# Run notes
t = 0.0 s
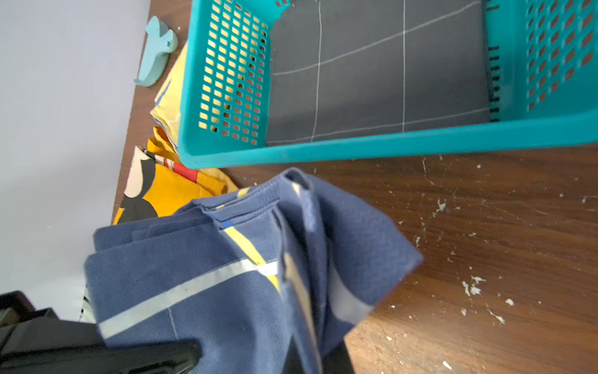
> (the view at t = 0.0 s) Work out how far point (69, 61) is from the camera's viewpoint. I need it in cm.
52.2 centimetres
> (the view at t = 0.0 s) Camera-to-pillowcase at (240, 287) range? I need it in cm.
15.4 centimetres
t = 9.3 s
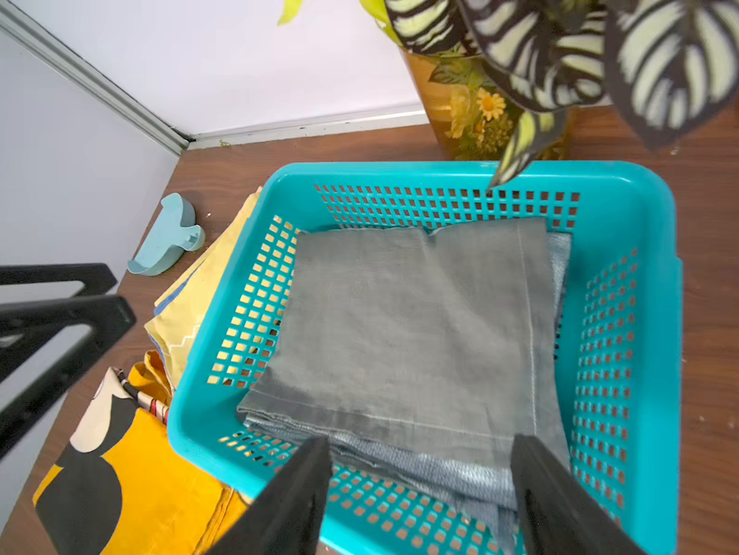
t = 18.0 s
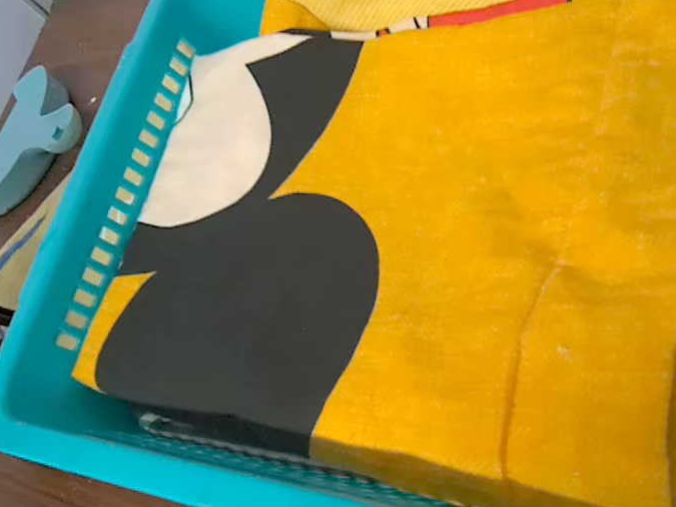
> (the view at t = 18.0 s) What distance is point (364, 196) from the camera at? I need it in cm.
29.0 centimetres
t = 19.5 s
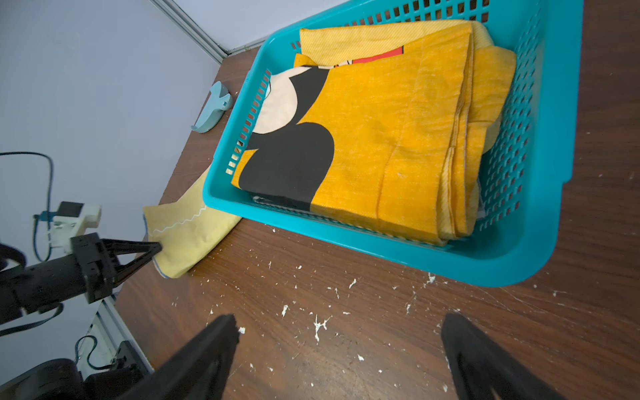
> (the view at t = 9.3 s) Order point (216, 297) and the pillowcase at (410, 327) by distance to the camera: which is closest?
the pillowcase at (410, 327)
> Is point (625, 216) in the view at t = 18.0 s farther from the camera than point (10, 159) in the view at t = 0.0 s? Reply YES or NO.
NO
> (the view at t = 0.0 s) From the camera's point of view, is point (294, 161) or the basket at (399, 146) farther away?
point (294, 161)
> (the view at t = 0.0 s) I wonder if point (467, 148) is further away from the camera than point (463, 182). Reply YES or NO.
NO
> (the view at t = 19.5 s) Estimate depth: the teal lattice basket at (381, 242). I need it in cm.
16.4 centimetres
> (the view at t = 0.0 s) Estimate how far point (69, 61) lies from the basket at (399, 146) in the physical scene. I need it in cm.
69.0 centimetres
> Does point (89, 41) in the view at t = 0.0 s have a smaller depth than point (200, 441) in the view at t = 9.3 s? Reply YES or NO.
NO
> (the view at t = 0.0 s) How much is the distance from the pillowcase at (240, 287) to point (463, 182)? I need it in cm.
20.6 centimetres
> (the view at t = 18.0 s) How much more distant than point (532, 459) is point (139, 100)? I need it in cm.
19.6 centimetres
